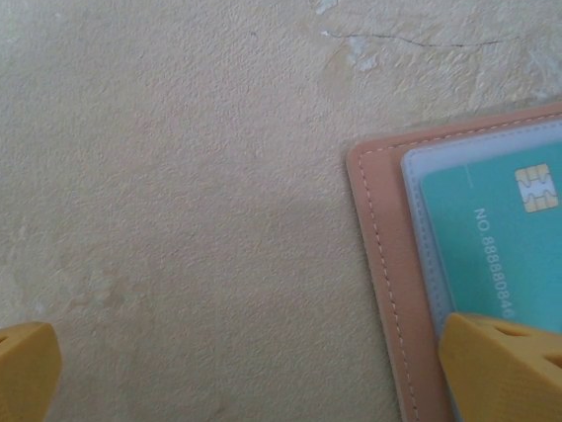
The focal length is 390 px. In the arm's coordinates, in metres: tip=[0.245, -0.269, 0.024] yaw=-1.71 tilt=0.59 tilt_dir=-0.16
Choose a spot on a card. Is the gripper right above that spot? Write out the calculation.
Card: pixel (498, 241)
Where the gripper would land: (244, 326)
Gap right in the picture ≈ 0.062 m
Gap up in the picture ≈ 0.023 m
Picture right, in the arm's axes = (cos(yaw), sin(yaw)) = (cos(-1.71), sin(-1.71)) = (-0.139, -0.990)
Picture up, in the arm's axes = (-sin(yaw), cos(yaw)) = (0.990, -0.139)
Move = gap right × picture right + gap up × picture up = 0.062 × (-0.139, -0.990) + 0.023 × (0.990, -0.139) = (0.014, -0.065) m
New position = tip + move = (0.245, -0.269) + (0.014, -0.065) = (0.259, -0.334) m
Distance to move = √(0.014² + (-0.065)²) = 0.066 m
Lined up (within 0.02 m)? 0.066 ≥ 0.02, so no
